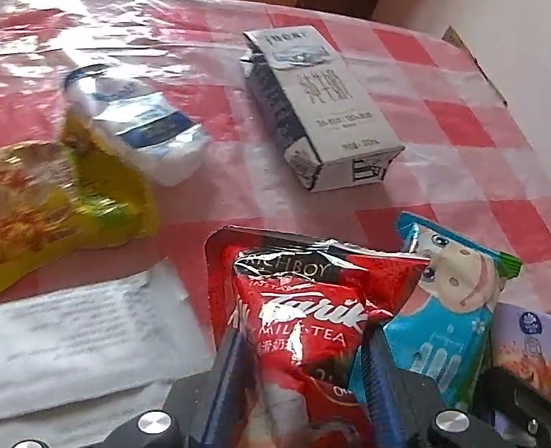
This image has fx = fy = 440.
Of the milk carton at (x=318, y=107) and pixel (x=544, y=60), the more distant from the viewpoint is pixel (x=544, y=60).
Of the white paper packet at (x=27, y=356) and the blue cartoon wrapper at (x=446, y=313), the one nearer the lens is the white paper packet.
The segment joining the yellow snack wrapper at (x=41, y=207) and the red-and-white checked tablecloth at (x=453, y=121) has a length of 12.5 in.
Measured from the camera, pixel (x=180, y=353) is 6.1 in away.
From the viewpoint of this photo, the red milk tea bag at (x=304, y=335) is 3.9 in away.
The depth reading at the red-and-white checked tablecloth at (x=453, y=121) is 13.5 in.
